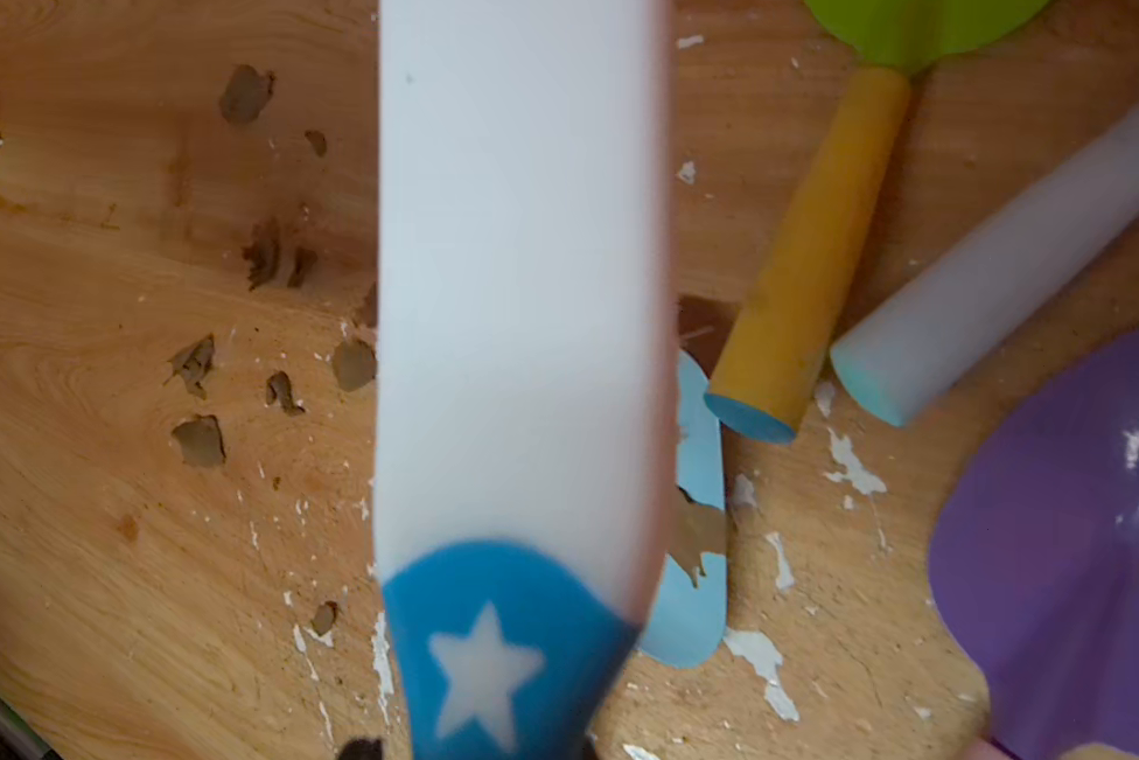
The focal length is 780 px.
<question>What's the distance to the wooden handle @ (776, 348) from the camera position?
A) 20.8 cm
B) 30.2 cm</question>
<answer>A</answer>
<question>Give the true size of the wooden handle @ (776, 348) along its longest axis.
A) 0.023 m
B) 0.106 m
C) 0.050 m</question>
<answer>B</answer>
